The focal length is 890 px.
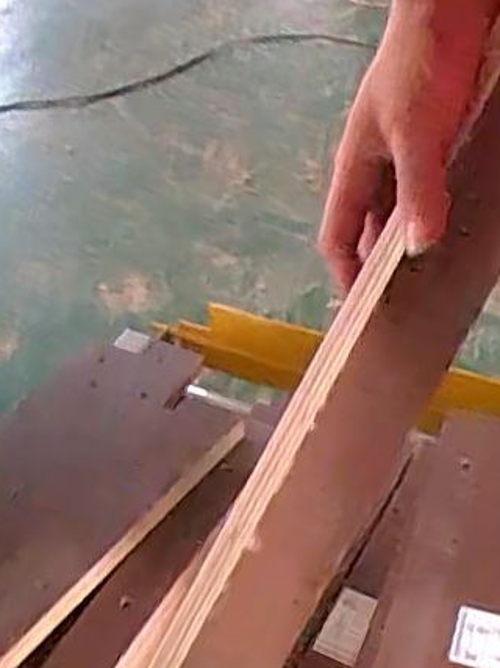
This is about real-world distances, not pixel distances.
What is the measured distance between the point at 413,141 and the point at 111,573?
400 millimetres

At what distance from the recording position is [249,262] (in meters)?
1.685

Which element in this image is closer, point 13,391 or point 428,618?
point 428,618

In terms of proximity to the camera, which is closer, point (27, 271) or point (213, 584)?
point (213, 584)

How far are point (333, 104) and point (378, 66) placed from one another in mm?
1692

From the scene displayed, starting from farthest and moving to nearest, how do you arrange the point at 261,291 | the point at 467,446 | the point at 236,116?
the point at 236,116 → the point at 261,291 → the point at 467,446

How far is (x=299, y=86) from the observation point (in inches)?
82.28

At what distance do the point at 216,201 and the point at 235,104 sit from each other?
0.316 meters

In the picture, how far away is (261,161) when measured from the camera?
1993 mm

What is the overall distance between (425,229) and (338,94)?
175.4 cm

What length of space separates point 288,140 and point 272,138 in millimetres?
36

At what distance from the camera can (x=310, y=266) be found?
1.669 meters

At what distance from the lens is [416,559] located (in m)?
0.616

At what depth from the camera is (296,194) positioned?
1.910m

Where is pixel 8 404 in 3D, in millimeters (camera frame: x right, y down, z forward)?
(-475, 138, 1743)

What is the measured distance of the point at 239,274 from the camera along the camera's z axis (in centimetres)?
166.8

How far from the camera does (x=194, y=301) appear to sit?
1635mm

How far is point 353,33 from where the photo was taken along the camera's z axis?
2.716 metres

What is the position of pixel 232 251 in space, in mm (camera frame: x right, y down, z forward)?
(-35, -158, 1727)

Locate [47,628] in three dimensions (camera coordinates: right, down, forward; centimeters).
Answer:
(-14.4, 20.8, 61.7)

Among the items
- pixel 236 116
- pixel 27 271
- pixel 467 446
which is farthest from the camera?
pixel 236 116

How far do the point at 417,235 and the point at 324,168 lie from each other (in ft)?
5.329
